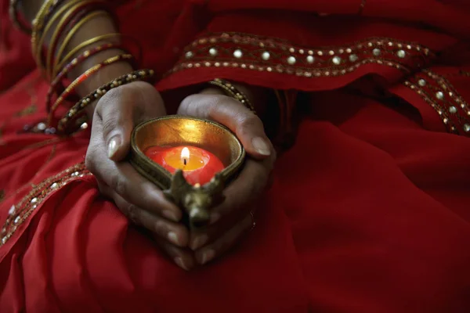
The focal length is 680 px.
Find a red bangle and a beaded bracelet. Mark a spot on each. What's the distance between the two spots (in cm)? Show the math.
Red bangle: at (82, 80), depth: about 44.2 cm
Beaded bracelet: at (101, 94), depth: about 43.0 cm
Gap in the image plane: about 1.8 cm
Depth gap = 44.2 - 43.0 = 1.2 cm
Straight-line distance = sqrt(gap in the image plane^2 + depth gap^2) = sqrt(1.8^2 + 1.2^2) = 2.2 cm
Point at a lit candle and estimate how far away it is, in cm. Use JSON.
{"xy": [187, 162], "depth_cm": 34.8}
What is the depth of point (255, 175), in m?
0.350
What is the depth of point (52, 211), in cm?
37.7
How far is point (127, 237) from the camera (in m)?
0.362
